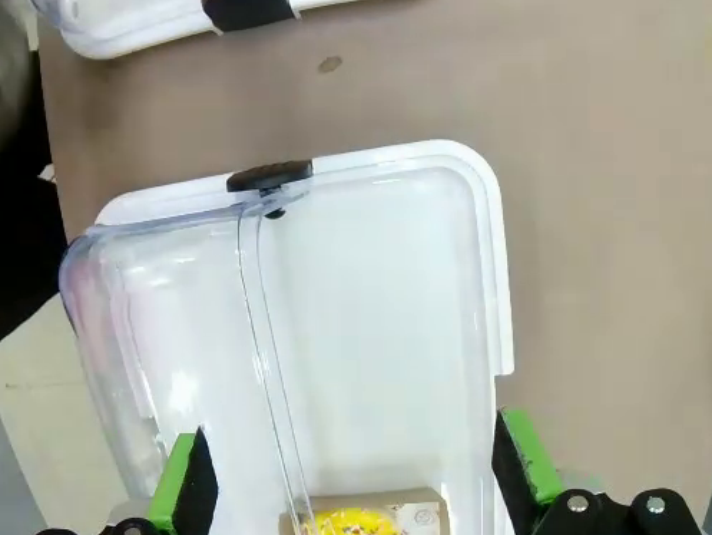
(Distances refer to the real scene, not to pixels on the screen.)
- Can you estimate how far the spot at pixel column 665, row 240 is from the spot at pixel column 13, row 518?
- approx. 2.211m
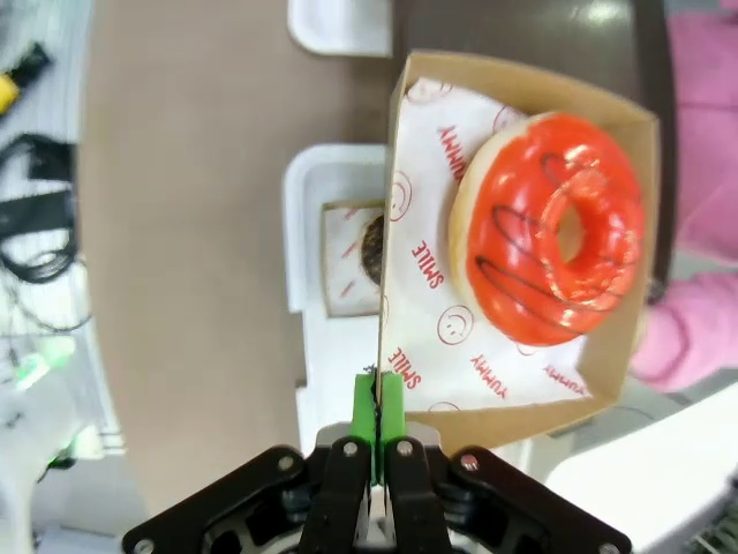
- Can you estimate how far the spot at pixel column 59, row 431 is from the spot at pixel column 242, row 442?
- approx. 0.325m
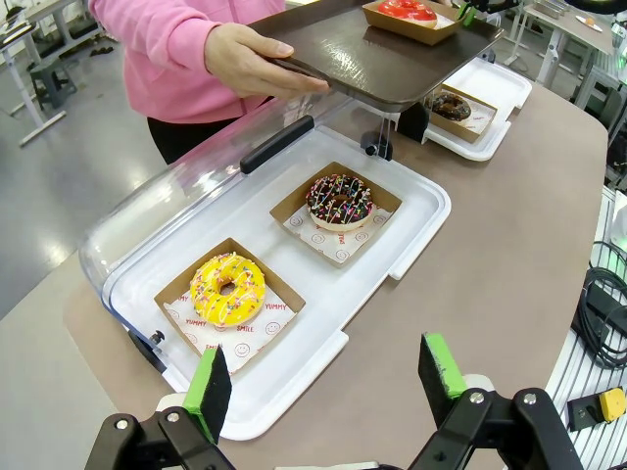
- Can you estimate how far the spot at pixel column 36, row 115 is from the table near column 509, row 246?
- approx. 3.116m
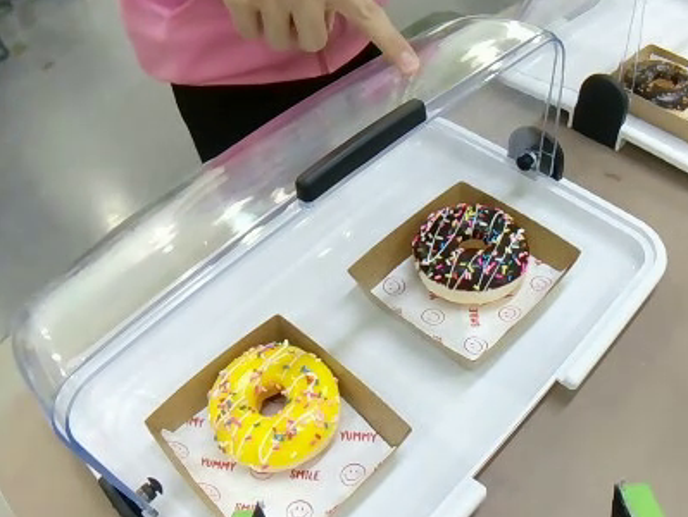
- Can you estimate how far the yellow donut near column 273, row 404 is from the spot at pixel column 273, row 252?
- approx. 0.158m
